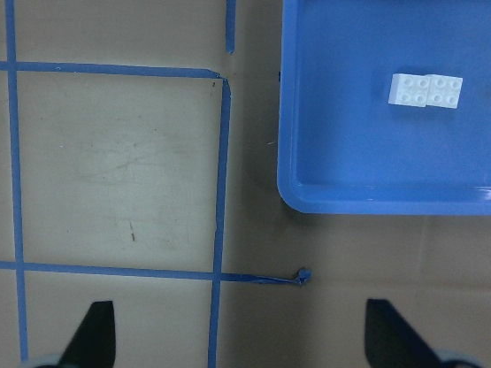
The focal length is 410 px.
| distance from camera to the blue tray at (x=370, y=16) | 434 mm |
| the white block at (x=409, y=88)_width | 36 mm |
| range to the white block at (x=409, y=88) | 428 mm |
